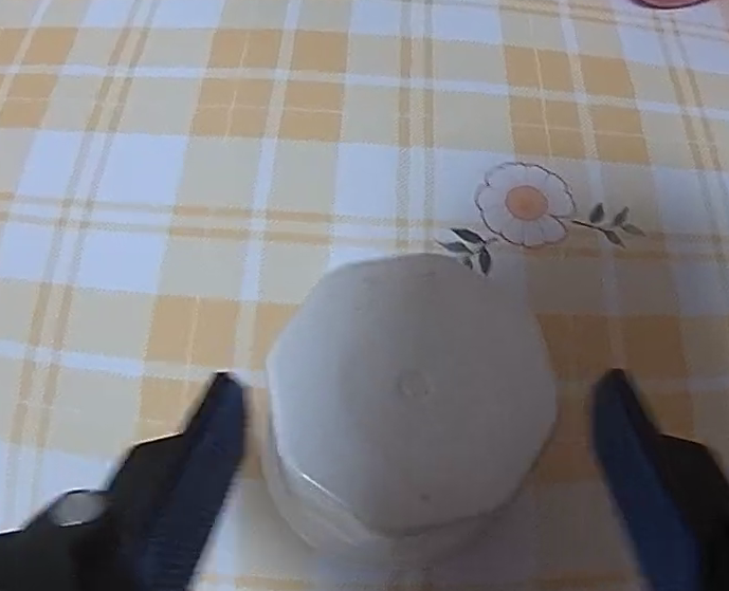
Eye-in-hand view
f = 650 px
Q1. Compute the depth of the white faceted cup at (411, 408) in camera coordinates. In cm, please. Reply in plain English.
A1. Looks like 10.2 cm.

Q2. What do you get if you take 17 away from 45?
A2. Taking 17 away from 45 leaves 28.

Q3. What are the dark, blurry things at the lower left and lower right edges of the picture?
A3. They are the two fingers of the gripper holding the camera.

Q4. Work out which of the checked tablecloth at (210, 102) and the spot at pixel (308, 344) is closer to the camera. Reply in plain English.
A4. That's the spot at pixel (308, 344).

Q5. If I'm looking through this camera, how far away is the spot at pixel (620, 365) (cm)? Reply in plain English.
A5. Its depth is about 17.7 cm.

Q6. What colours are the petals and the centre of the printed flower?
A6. The petals are whitish and the centre is a peachy orange.

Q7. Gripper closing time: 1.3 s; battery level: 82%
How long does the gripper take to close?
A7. 1.3 s

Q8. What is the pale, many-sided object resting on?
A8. It is resting on a checked tablecloth.

